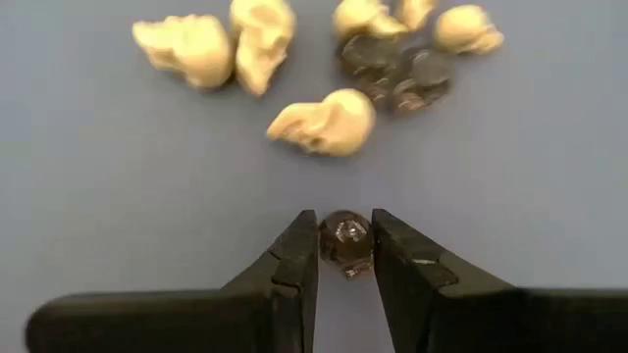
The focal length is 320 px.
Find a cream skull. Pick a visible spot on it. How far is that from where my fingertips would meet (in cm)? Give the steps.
Where the fingertips would meet: at (344, 230), depth ≈ 10.9 cm
Cream skull: at (328, 126), depth ≈ 10.1 cm
Forward = object depth - fingertip depth = 10.1 - 10.9 = -0.8 cm
Right of the fingertips ≈ -0.6 cm
Down from the fingertips ≈ -3.4 cm
Distance = sqrt(forward^2 + right^2 + down^2) = sqrt((-0.8)^2 + (-0.6)^2 + (-3.4)^2) = 3.5 cm
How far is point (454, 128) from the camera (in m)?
0.120
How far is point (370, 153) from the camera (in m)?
0.117
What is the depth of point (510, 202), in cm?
11.9
